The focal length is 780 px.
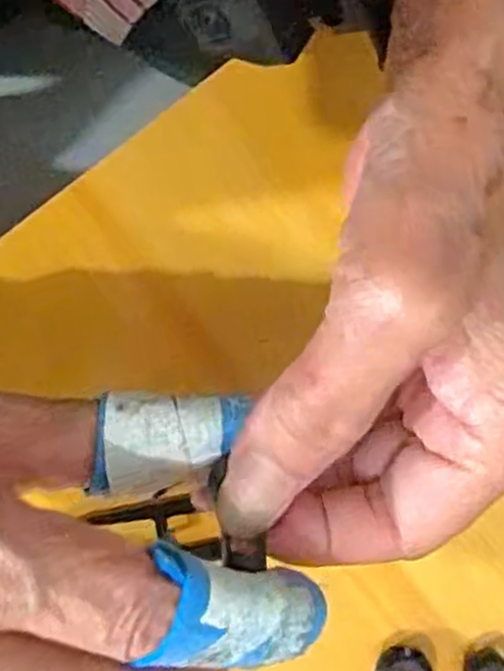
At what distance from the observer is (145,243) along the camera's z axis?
0.922ft

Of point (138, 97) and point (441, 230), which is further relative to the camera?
point (138, 97)

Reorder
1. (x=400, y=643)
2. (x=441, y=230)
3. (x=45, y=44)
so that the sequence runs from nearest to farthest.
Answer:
(x=441, y=230) < (x=400, y=643) < (x=45, y=44)

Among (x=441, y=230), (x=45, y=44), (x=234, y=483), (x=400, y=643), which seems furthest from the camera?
(x=45, y=44)

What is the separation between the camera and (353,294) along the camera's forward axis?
0.471 ft

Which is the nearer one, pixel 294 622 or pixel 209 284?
pixel 294 622

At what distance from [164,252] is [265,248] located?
37 millimetres

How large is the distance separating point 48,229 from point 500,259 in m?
0.180

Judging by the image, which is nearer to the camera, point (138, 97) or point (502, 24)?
point (502, 24)

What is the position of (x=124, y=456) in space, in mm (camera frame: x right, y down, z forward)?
(-28, 26, 174)

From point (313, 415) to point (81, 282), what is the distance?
0.147 meters

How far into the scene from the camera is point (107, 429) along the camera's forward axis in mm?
175

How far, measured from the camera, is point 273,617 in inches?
6.22

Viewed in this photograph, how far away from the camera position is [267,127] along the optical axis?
0.914 feet

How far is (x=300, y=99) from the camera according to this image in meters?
0.276

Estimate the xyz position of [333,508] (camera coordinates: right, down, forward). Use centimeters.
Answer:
(1.9, 4.0, 18.3)

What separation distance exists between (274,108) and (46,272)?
0.101 meters

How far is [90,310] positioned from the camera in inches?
10.95

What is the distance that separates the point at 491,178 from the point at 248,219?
14.1 cm

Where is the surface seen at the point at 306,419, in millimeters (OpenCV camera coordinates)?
(11, 17, 158)

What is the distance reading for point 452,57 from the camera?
0.158m

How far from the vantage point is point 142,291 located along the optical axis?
27.9 cm
